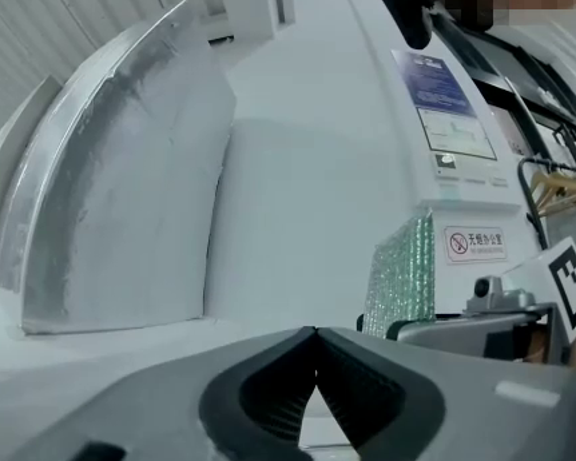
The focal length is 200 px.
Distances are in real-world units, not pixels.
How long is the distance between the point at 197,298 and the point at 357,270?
381mm

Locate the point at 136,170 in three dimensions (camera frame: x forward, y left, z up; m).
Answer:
(0.279, 0.239, 0.093)

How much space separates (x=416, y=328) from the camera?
7.8 centimetres

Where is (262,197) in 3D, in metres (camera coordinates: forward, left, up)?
(0.565, 0.072, 0.094)

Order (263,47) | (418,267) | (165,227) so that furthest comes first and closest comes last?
(263,47) > (165,227) > (418,267)

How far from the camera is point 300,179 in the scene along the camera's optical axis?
0.570 meters

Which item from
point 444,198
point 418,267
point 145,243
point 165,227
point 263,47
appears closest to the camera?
point 418,267

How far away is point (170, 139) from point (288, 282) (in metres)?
0.400

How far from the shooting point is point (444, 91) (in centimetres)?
59.8

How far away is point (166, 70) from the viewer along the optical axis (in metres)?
0.303

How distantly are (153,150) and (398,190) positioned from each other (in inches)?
23.46

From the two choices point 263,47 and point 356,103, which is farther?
point 263,47

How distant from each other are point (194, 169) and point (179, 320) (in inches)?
12.49

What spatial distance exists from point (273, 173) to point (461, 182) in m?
0.573

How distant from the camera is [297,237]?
1.702ft

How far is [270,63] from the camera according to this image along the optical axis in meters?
0.792

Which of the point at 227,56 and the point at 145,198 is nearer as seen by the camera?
the point at 145,198

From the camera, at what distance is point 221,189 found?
0.590 metres

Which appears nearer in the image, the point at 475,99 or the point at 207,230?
the point at 207,230

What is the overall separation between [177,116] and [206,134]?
113 mm

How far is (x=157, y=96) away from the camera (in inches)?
11.71

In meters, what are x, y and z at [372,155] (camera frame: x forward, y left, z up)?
(0.571, -0.258, 0.236)

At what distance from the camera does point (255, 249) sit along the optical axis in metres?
0.520
